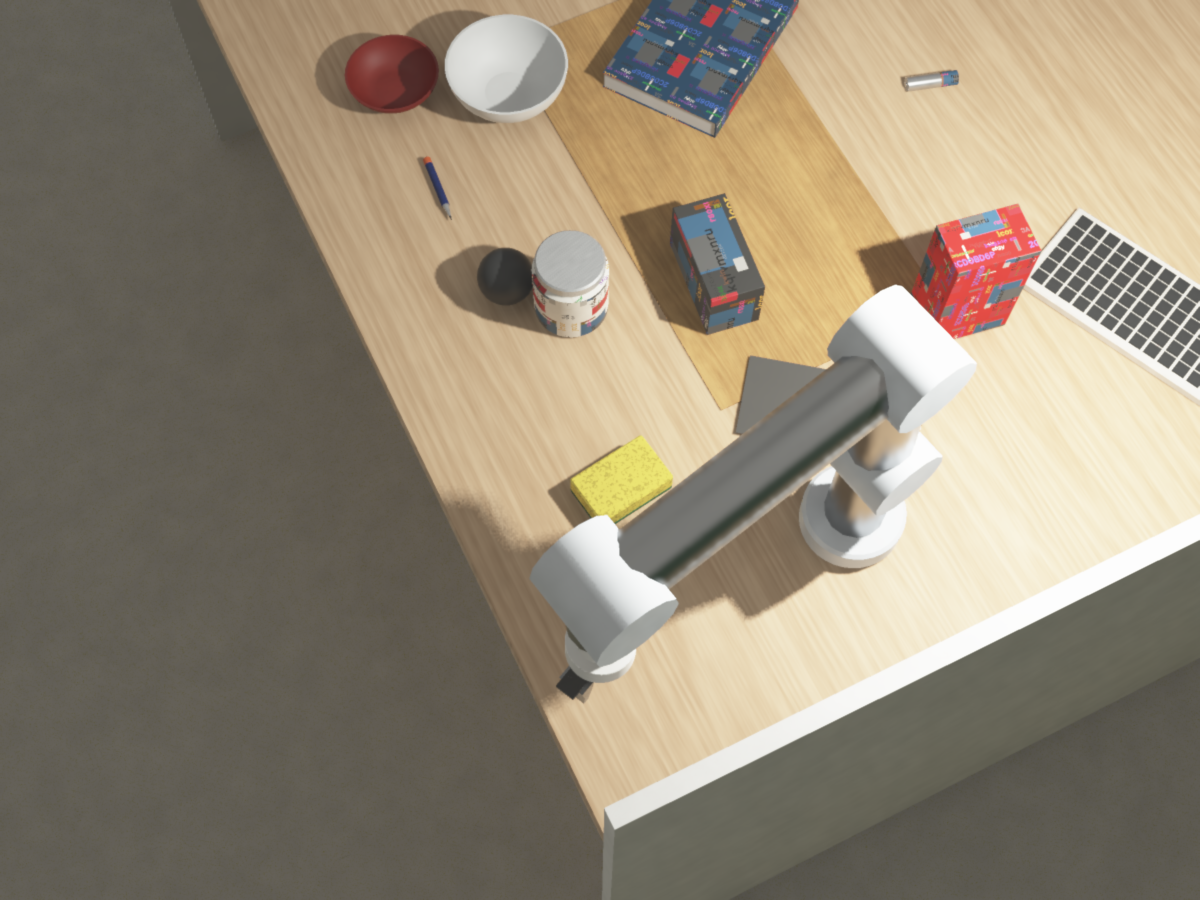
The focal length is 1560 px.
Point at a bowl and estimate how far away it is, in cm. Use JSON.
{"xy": [391, 73], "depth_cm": 194.8}
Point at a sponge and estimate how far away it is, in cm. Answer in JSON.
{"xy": [622, 481], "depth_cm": 169.3}
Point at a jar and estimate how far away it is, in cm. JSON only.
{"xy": [570, 283], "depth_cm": 170.7}
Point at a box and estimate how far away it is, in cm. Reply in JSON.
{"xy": [976, 270], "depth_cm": 165.0}
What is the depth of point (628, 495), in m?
1.686
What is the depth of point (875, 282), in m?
1.829
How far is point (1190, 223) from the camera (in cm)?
186.5
